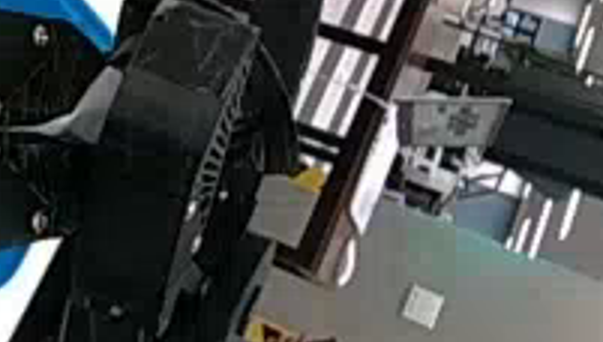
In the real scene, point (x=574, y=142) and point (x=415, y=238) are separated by 0.9 m, point to point.
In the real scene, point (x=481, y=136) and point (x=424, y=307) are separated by 1.1 m, point to point.
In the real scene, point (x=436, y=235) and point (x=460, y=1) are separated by 1.1 m, point to point.
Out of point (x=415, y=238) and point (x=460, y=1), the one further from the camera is point (x=415, y=238).
